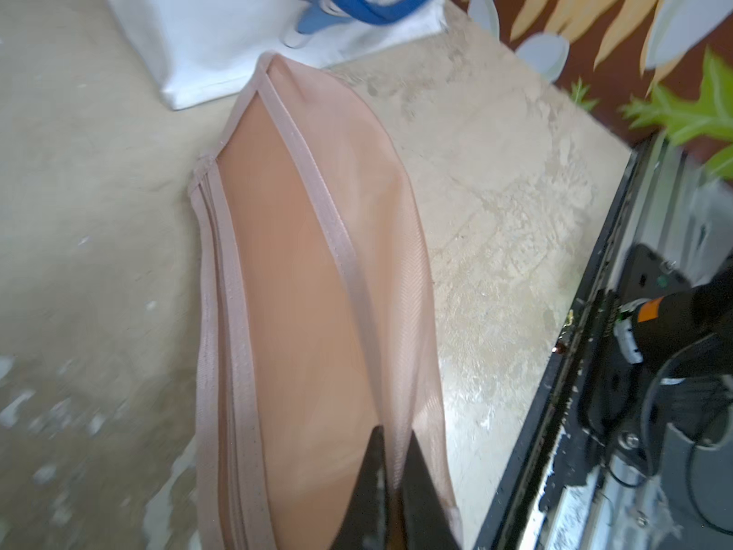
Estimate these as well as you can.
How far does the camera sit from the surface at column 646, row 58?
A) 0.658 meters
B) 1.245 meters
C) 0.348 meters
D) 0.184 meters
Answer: C)
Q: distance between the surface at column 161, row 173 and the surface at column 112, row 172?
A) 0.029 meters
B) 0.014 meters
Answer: A)
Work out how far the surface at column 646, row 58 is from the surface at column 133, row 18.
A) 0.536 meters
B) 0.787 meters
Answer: A)
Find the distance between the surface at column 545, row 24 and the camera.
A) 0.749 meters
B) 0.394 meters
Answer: B)
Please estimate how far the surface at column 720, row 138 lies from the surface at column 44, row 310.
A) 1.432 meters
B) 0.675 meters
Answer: B)
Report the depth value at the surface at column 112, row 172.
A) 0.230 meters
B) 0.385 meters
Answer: A)
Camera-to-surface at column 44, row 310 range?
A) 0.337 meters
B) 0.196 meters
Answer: B)
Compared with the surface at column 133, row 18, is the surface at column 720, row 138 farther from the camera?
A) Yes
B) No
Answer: A)
